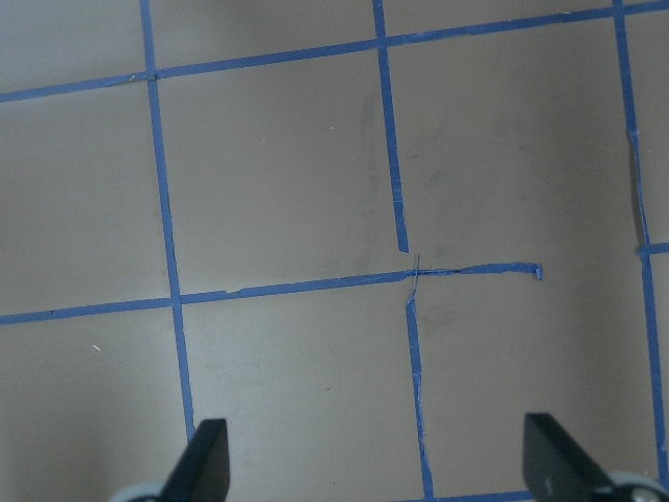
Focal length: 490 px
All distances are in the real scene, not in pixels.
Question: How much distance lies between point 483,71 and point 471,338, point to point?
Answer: 10.6 inches.

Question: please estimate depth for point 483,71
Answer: 19.2 inches.

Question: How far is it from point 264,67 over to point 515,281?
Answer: 13.3 inches.

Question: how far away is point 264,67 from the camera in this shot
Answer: 19.7 inches.

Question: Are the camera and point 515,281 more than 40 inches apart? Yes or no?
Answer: No.

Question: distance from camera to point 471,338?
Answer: 19.6 inches.

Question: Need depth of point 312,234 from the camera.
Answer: 19.8 inches.

